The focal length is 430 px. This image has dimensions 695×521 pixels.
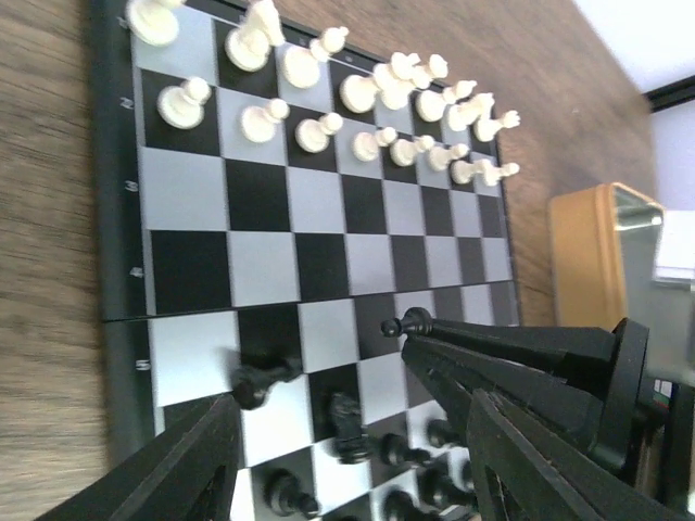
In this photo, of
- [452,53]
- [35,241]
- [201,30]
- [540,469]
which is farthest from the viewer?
[452,53]

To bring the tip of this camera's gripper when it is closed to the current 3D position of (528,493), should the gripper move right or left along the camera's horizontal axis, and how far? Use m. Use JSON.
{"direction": "right", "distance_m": 0.027}

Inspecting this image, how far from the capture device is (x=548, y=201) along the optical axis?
41.7 cm

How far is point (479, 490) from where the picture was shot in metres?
0.087

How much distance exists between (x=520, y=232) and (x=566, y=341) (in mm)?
222

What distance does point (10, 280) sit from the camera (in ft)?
0.466

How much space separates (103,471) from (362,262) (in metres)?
0.141

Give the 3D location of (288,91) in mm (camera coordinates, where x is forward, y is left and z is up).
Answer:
(206, 31, 84)

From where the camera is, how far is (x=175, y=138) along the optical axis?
0.168 metres

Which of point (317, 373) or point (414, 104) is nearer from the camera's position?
point (317, 373)

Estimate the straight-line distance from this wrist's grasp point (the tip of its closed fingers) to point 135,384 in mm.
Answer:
94

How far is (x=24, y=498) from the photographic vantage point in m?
0.138

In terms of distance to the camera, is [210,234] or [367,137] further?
[367,137]

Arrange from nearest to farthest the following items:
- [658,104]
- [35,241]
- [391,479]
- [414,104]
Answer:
[35,241], [391,479], [414,104], [658,104]

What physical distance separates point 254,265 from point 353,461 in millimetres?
99

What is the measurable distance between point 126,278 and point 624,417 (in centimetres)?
17.7

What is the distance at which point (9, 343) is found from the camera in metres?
0.140

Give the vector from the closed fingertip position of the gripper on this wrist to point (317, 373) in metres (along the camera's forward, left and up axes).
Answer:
(0.102, 0.016, -0.016)

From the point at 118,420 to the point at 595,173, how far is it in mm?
552

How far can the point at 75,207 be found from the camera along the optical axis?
0.157 meters

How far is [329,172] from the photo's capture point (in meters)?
0.217

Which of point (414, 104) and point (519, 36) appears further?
point (519, 36)

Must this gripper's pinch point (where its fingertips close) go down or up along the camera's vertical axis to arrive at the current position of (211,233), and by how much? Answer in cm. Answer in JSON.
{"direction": "up", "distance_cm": 4.7}

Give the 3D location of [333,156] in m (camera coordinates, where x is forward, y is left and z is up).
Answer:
(0.220, 0.009, 0.055)

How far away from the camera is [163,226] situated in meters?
0.161

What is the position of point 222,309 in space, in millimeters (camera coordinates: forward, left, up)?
(172, 52, -18)

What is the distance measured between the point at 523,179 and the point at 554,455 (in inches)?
14.42
